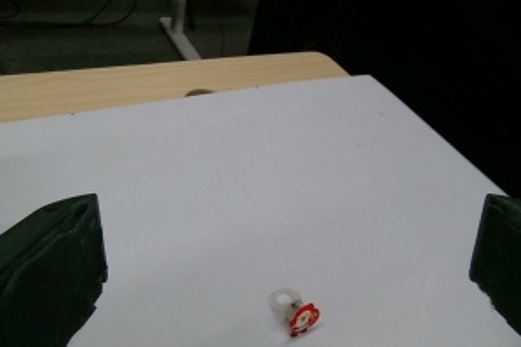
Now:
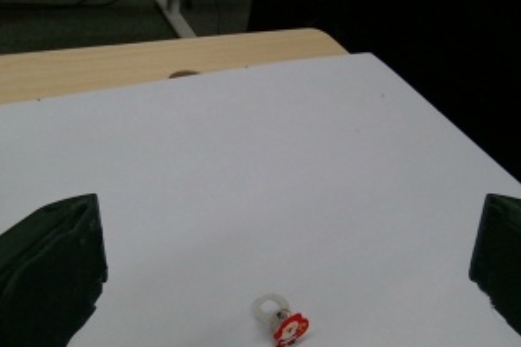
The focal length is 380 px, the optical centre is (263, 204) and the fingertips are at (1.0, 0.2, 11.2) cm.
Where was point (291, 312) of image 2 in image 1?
[304, 303]
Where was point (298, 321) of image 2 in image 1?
[311, 311]
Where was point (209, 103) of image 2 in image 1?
[224, 119]
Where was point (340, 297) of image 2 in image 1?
[347, 292]
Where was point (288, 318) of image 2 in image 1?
[301, 307]
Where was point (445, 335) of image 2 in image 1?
[443, 329]
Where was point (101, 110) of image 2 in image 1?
[128, 124]
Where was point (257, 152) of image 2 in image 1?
[267, 164]
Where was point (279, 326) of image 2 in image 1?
[294, 315]
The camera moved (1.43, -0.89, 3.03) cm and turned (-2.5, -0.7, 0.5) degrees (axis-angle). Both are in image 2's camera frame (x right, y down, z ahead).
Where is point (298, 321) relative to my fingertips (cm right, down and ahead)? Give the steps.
In image 1: (311, 311)
Lens distortion: small
Without the rotation = (311, 311) rotated by (2.5, 0.7, -0.5) degrees = (316, 293)
Shift in y = 293 − 321 = -28 px
Pixels from centre = 293 − 204 = 89 px
Depth = (focal length × move down − pixels from centre × move ahead) / shift = (380 × (-0.89) − 89 × 3.03) / (-28) = (-338.2 − 269.67) / (-28) = -607.87 / (-28) = 21.7 cm
Right of the camera = (x − centre x) × depth / focal length = (298 − 263) × 21.7 / 380 = 2.0 cm
Down from the camera = (y − centre y) × depth / focal length = (321 − 204) × 21.7 / 380 = 6.7 cm
From the fingertips = (right, down, depth) − fingertips = (2.0, 6.7, 21.7) − (1.0, 0.2, 11.2) = (1.0, 6.5, 10.5) cm
Would the fingertips close on that exact spot? no
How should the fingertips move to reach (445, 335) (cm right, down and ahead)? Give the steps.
In image 1: (443, 329)
Lens distortion: small
Without the rotation = (443, 329) rotated by (2.5, 0.7, -0.5) degrees = (447, 310)
Shift in y = 310 − 335 = -25 px
Pixels from centre = 310 − 204 = 106 px
Depth = (focal length × move down − pixels from centre × move ahead) / shift = (380 × (-0.89) − 106 × 3.03) / (-25) = (-338.2 − 321.18) / (-25) = -659.38 / (-25) = 26.4 cm
Right of the camera ≈ 12.8 cm
Down from the camera ≈ 9.2 cm
From the fingertips = (right, down, depth) − fingertips = (12.8, 9.2, 26.4) − (1.0, 0.2, 11.2) = (11.8, 9.0, 15.2) cm
Would the fingertips close on that exact spot? no
